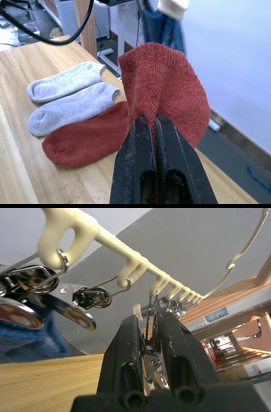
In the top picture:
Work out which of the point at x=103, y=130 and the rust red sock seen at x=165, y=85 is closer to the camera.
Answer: the rust red sock seen at x=165, y=85
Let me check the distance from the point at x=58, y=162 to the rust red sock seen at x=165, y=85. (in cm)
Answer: 22.2 cm
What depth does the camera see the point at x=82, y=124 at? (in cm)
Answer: 30.5 cm
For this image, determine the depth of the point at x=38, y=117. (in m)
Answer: 0.304 m
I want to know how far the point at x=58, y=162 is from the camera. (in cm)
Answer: 25.4 cm
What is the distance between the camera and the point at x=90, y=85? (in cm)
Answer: 39.6 cm
